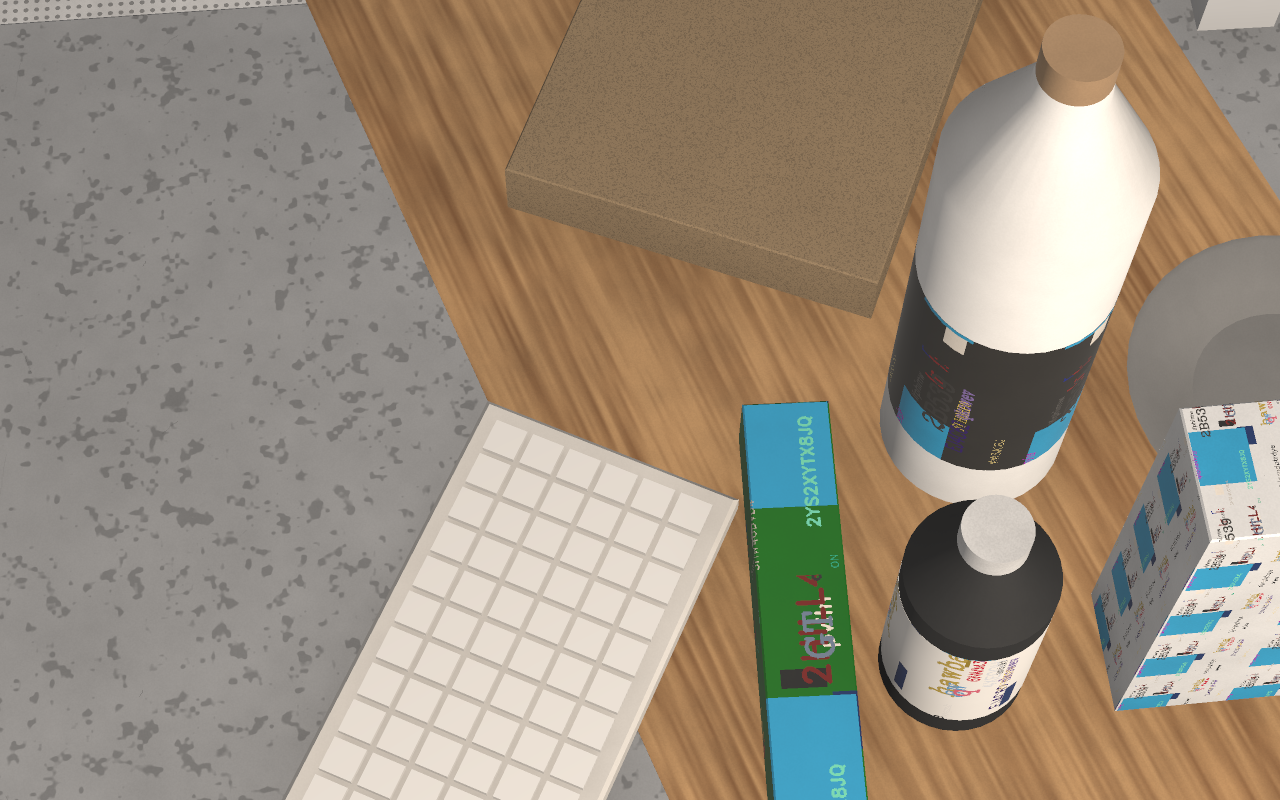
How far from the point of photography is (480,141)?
1207 mm

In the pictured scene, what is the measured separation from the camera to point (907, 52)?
3.903 feet

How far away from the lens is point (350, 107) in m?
1.216

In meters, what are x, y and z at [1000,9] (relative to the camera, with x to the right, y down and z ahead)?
(0.191, -0.207, 1.246)

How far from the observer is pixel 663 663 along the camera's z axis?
3.502 ft

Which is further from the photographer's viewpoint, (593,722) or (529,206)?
(529,206)

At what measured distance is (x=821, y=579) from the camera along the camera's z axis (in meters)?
1.059

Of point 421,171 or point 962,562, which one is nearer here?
point 962,562

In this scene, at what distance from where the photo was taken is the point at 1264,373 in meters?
1.145

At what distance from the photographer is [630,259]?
1176 millimetres

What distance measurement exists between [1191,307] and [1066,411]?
0.439ft

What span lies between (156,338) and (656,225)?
252 millimetres

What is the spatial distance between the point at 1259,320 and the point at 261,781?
529 millimetres

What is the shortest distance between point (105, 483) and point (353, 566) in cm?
12.7

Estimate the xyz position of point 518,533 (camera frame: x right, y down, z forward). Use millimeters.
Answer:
(-56, 62, 1091)

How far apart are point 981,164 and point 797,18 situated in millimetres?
316

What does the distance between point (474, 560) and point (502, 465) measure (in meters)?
0.050

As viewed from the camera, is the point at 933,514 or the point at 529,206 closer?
the point at 933,514

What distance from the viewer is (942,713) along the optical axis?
41.28 inches

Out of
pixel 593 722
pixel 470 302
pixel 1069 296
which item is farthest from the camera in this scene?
pixel 470 302

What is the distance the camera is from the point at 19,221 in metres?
1.184

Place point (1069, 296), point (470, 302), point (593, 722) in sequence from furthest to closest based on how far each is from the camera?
point (470, 302)
point (593, 722)
point (1069, 296)

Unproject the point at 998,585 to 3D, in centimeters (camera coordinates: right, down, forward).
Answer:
(14.6, 7.5, 95.8)
